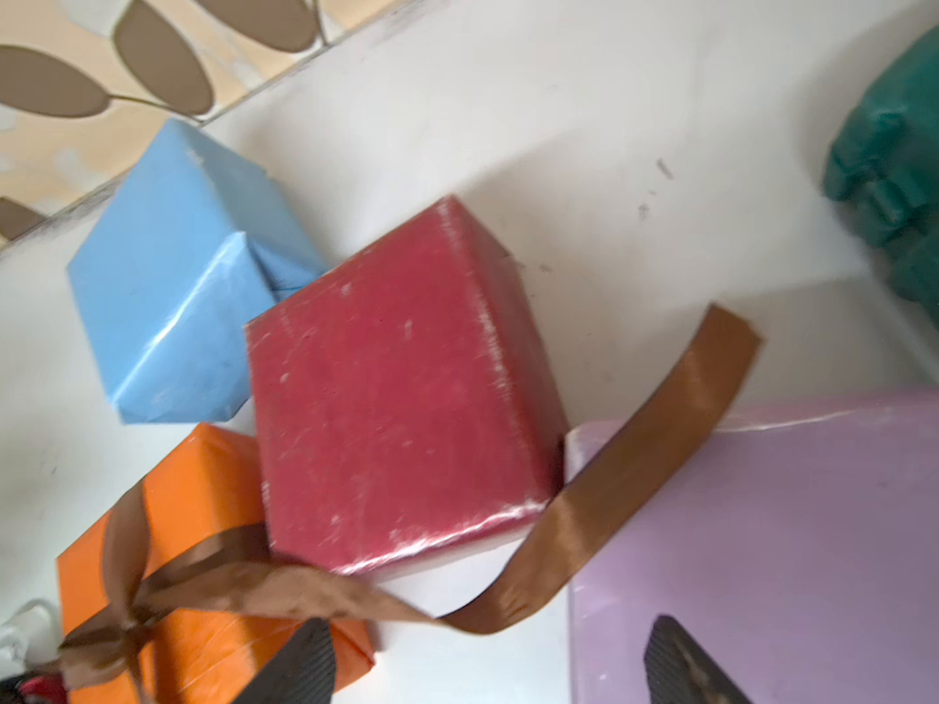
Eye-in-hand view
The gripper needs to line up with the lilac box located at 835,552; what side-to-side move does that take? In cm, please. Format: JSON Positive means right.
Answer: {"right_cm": 9.5}
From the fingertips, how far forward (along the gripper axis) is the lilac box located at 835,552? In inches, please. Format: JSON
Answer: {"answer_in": 1.1}
